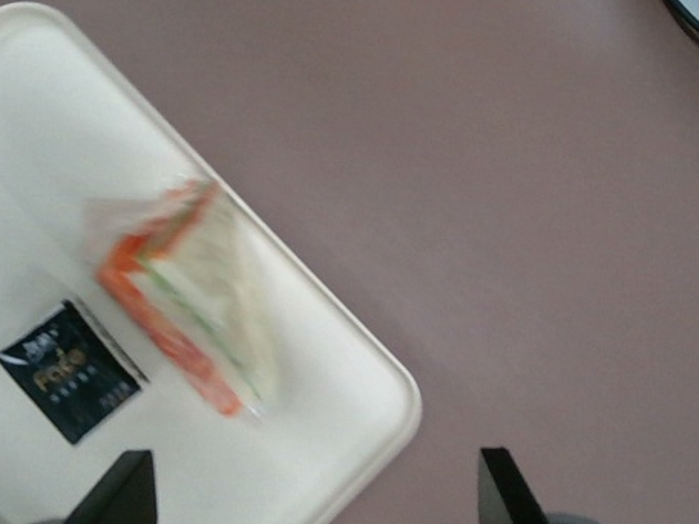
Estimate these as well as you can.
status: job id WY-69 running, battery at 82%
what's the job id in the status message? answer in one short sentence the job id is WY-69.
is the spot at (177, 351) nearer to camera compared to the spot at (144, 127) yes
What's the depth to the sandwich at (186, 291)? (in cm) 30.0 cm
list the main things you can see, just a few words white tray, wrapped sandwich, black packet, gripper fingers
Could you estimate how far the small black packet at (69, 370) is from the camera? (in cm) 35.3 cm
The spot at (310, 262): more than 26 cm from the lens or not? yes
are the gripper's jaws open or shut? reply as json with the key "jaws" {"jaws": "open"}
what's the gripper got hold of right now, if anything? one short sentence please the gripper isn't holding anything.
